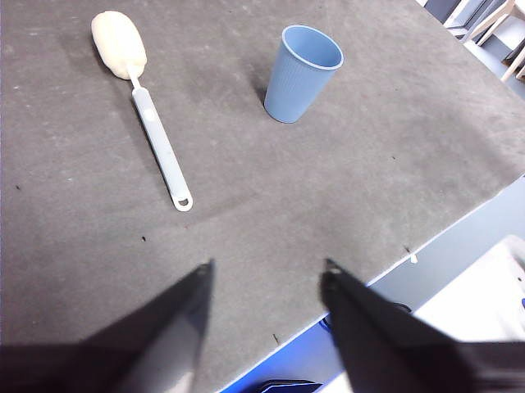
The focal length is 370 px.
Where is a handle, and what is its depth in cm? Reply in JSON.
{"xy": [177, 187], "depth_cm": 39.0}
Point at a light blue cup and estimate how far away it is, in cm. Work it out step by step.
Pixel: (312, 65)
Edges: (273, 68), (326, 82)
Size in the image = √((326 - 273)² + (82 - 68)²) = 55 px
Physical size ≈ 7.0 cm
Distance = focal length · physical size / size in the image = 370 · 7.0 / 55 = 47.1 cm
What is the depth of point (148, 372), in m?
0.079
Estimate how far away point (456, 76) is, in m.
0.805
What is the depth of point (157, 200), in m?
0.390
